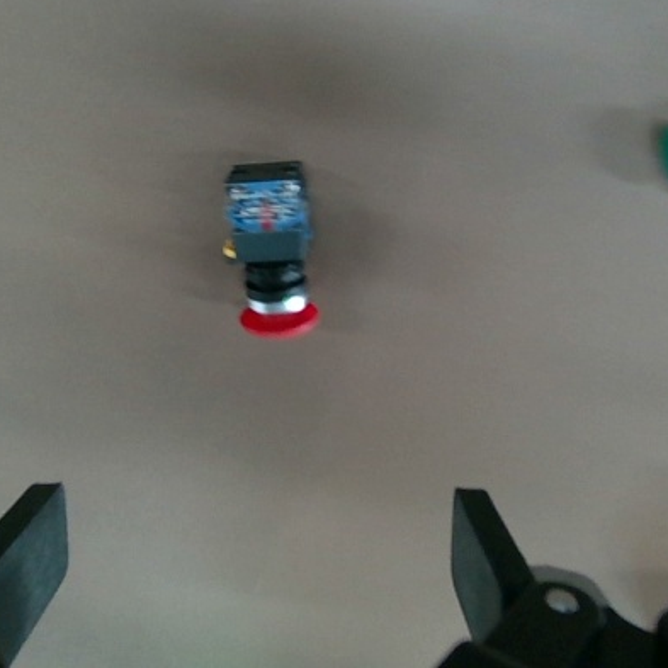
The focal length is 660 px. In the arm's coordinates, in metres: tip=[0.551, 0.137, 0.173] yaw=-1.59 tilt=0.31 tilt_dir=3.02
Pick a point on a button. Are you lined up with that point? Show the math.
Button: pixel (271, 252)
Spot straight below the gripper: (291, 261)
Offset right in the image ~ -0.009 m
Offset up in the image ~ 0.005 m
Image right, in the arm's axes = (cos(yaw), sin(yaw)) = (cos(-1.59), sin(-1.59)) = (-0.019, -1.000)
Image up, in the arm's axes = (-sin(yaw), cos(yaw)) = (1.000, -0.019)
Move = offset right * image right + offset up * image up = -0.009 * (-0.019, -1.000) + 0.005 * (1.000, -0.019) = (0.005, 0.009) m
New position = tip + move = (0.551, 0.137) + (0.005, 0.009) = (0.556, 0.146) m
Distance to move = sqrt(0.005**2 + 0.009**2) = 0.010 m
Lined up (within 0.02 m)? 0.010 < 0.02, so yes
